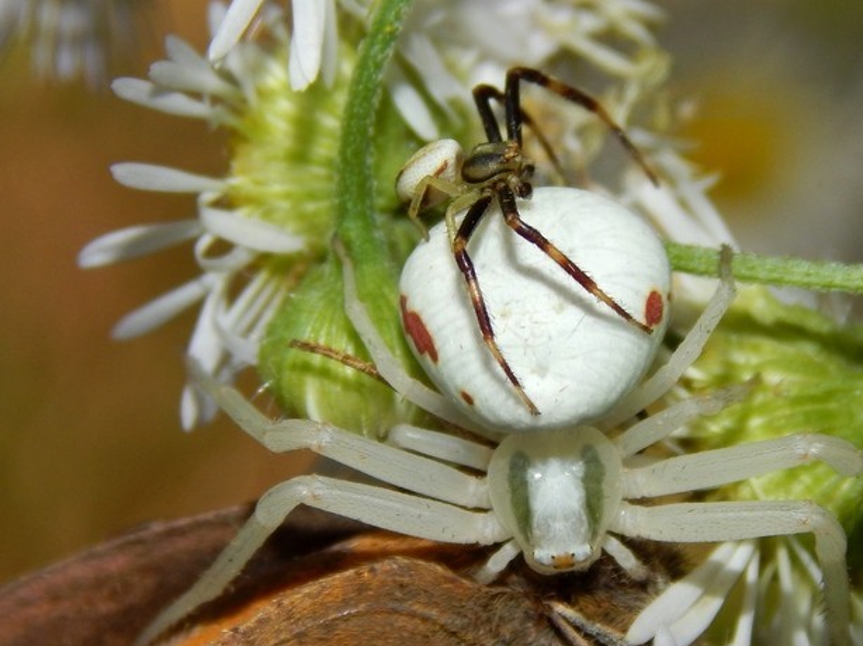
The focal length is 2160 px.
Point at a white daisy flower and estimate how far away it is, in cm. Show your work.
Location: (214, 216)
Edge pixels: (205, 414), (214, 6)
Size in the image = √((214 - 205)² + (414 - 6)²) = 408 px
Actual size ≈ 1.1 cm
Distance = focal length × actual size / size in the image = 2160 × 1.1 / 408 = 5.8 cm
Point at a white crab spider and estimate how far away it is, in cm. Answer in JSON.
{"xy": [543, 479], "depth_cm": 5.3}
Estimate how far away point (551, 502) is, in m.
0.05
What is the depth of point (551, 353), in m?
0.05
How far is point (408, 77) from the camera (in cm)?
5.7
